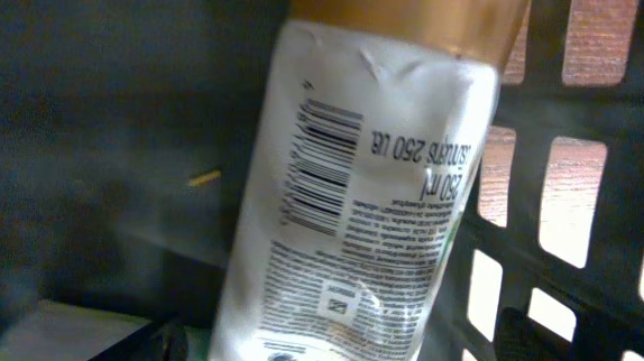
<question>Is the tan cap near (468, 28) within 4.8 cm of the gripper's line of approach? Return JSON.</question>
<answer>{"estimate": false}</answer>
